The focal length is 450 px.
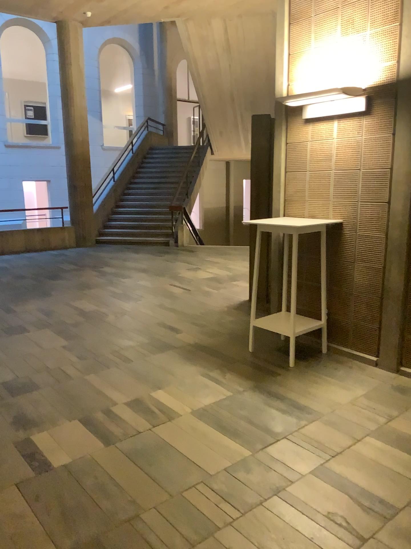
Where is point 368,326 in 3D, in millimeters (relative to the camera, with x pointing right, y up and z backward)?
(1356, -476, -3768)

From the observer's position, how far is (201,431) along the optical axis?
110 inches

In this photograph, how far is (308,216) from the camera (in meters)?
4.11

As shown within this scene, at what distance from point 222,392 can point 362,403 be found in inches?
38.0

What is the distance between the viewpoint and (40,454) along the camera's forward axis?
2559 mm

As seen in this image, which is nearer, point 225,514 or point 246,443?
point 225,514

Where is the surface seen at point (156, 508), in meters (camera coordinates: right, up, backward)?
(-0.23, -1.12, -2.13)

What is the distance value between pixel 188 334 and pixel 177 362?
2.27ft

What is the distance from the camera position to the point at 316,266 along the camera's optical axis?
4.10 m

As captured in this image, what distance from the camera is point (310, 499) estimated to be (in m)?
2.18

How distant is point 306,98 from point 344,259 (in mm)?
1428

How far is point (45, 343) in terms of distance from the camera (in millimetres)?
4266

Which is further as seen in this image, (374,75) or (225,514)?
(374,75)

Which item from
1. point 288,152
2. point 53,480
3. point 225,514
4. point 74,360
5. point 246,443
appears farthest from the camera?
point 288,152

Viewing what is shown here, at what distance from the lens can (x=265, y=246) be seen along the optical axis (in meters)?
4.48

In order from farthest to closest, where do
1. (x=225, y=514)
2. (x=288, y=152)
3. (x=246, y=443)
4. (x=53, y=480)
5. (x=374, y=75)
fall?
(x=288, y=152)
(x=374, y=75)
(x=246, y=443)
(x=53, y=480)
(x=225, y=514)

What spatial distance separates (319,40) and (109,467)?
358 centimetres

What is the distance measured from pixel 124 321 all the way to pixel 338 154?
9.00ft

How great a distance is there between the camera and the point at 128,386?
341 centimetres

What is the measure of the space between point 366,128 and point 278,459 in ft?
8.32

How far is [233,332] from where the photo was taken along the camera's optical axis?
4.59 metres

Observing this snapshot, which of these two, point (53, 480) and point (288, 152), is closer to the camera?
point (53, 480)

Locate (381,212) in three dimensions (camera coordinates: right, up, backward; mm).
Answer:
(1377, 437, -3549)
